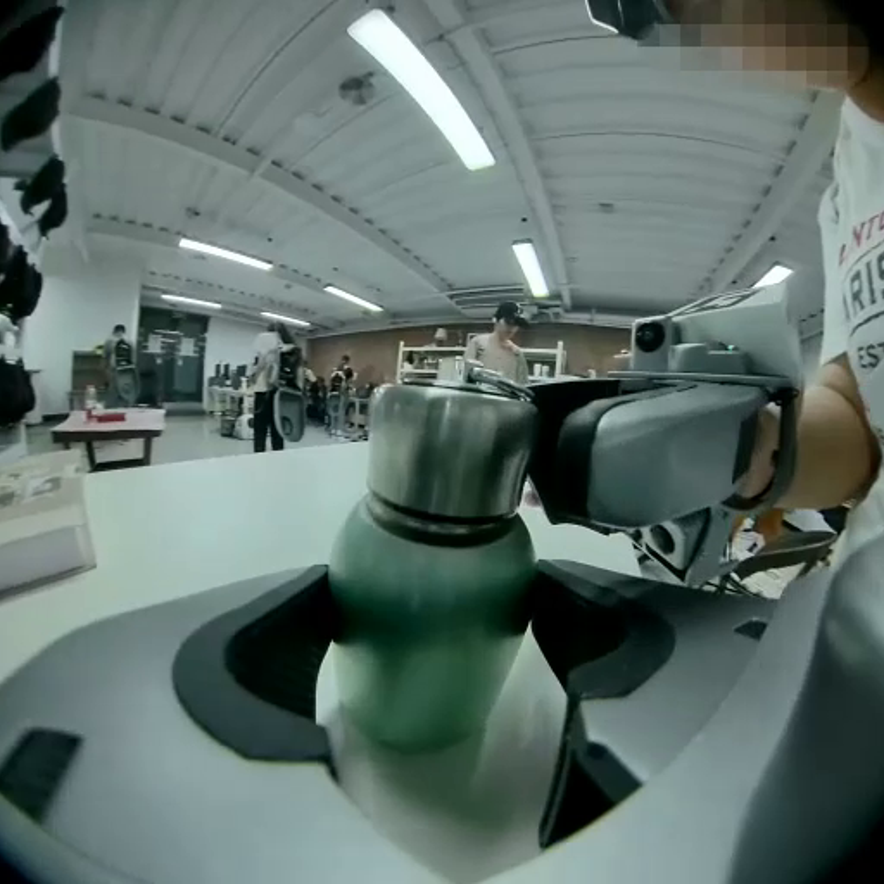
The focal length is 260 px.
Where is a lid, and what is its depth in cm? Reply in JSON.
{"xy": [449, 446], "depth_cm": 7.1}
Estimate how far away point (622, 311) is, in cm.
344.8
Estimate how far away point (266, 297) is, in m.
4.59
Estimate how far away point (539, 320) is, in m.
3.92
